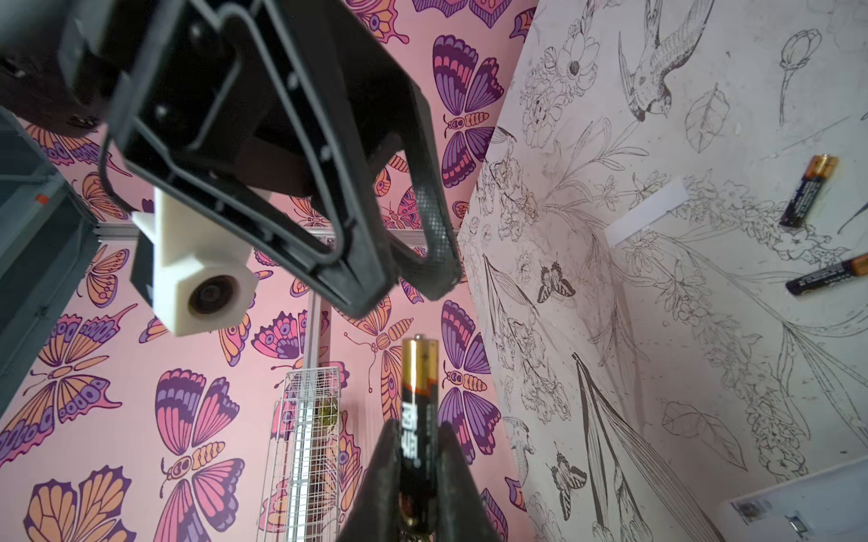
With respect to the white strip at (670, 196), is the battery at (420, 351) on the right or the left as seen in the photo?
left
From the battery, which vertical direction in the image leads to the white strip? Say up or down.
up
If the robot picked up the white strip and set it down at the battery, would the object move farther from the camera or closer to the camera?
closer
